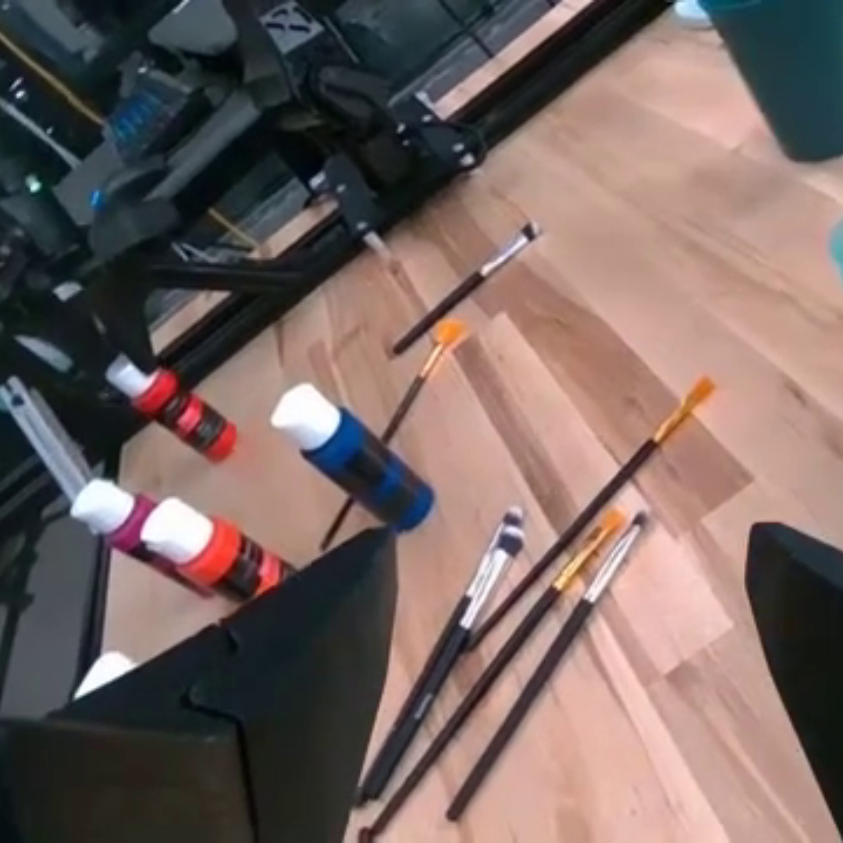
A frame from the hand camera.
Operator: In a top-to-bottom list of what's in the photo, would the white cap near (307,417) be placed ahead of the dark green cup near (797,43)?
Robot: no
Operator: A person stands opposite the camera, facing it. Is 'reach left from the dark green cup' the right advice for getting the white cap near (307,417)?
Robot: no
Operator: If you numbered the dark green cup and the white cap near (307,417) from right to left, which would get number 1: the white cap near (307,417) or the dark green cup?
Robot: the dark green cup
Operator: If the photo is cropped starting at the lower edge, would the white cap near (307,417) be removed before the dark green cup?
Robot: yes
